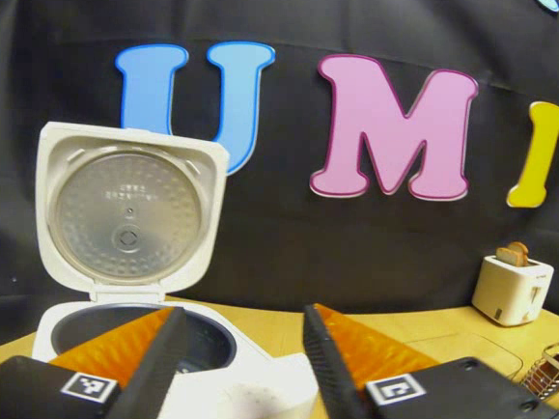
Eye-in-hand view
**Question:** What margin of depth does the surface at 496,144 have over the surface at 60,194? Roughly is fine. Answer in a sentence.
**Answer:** Relative to the surface at 60,194, the surface at 496,144 is further back by 27 centimeters.

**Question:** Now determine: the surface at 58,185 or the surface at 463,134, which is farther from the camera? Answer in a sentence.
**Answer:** Of the surface at 58,185 and the surface at 463,134, the one farther from the camera is the surface at 463,134.

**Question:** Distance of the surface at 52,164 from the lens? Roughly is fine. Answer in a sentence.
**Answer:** From where the picture was taken, the surface at 52,164 is about 27 centimeters away.

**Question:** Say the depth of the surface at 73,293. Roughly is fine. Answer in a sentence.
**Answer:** Looking through the camera, the surface at 73,293 is about 65 centimeters away.

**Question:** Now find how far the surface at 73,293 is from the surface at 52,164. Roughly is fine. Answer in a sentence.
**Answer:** As the crow flies, the surface at 52,164 to the surface at 73,293 is 57 centimeters.

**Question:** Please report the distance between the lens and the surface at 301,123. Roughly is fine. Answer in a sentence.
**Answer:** The surface at 301,123 lies at roughly 55 centimeters from the camera.

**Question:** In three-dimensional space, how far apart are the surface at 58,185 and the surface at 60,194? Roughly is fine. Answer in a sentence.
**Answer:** The real-world distance between the surface at 58,185 and the surface at 60,194 is approximately 1 centimeter.

